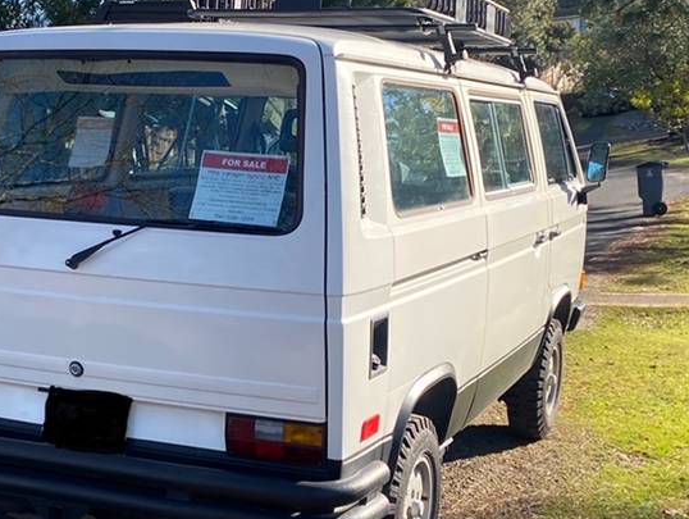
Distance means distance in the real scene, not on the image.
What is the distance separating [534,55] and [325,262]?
3.91 m

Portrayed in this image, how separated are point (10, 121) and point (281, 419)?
5.39ft

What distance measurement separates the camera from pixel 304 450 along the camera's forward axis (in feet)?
11.9

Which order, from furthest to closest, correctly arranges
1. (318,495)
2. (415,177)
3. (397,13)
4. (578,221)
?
(578,221), (397,13), (415,177), (318,495)

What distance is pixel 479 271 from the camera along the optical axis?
508 centimetres

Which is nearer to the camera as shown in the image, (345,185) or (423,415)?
(345,185)

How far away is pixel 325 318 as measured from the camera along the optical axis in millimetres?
3579

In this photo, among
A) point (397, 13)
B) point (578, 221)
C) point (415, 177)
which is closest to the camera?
point (415, 177)

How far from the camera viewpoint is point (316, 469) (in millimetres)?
3627

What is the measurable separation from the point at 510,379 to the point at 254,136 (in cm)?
268

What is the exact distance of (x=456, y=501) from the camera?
19.1ft

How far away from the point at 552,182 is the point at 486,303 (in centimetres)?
196

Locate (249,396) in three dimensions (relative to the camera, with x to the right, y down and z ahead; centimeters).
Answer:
(-33, 47, 366)

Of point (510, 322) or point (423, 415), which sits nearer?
point (423, 415)

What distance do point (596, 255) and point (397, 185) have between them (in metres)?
13.8

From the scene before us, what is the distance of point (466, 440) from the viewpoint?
7029 mm

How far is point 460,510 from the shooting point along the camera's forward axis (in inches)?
224

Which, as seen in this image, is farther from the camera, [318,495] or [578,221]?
[578,221]

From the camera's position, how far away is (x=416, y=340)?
4266 millimetres

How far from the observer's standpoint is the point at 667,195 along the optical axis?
84.4 ft

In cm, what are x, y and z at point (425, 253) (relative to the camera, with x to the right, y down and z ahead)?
(32, -2, 431)

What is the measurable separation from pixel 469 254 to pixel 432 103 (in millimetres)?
683

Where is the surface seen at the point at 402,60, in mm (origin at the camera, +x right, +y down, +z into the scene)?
(229, -795, 4513)
